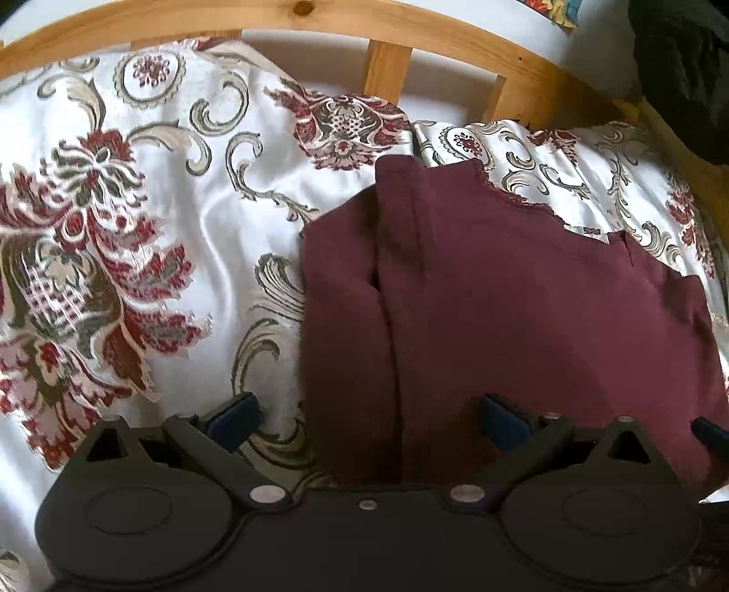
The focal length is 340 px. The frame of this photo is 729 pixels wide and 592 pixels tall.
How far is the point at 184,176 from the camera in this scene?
19.8 centimetres

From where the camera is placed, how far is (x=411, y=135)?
0.309 metres

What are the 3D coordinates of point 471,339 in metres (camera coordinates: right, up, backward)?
(0.055, -0.015, -0.176)

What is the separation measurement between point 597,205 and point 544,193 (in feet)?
0.225

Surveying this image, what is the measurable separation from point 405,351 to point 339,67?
0.327m

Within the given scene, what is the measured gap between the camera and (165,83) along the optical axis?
0.615 feet

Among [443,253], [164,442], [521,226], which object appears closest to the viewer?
[164,442]

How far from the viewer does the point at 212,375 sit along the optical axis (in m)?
0.149

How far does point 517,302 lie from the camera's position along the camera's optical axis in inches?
7.68

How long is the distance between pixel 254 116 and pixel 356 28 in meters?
0.157

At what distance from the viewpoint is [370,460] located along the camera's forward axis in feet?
0.453

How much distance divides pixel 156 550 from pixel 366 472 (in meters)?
0.109

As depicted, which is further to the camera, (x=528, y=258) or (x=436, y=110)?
(x=436, y=110)

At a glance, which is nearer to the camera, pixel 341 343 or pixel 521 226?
pixel 341 343

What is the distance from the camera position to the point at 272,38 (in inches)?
10.03

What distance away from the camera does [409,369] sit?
0.523 ft

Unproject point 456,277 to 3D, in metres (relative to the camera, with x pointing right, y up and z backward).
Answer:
(0.052, 0.020, -0.197)

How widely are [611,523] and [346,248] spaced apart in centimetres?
18.9

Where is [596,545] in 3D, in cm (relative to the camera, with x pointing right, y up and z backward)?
(3.8, -3.9, -3.7)

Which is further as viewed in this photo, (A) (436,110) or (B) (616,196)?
(A) (436,110)

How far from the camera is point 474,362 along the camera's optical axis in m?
0.168

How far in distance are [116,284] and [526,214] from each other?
293 millimetres

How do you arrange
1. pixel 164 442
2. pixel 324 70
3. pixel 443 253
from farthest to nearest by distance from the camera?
pixel 324 70 > pixel 443 253 > pixel 164 442
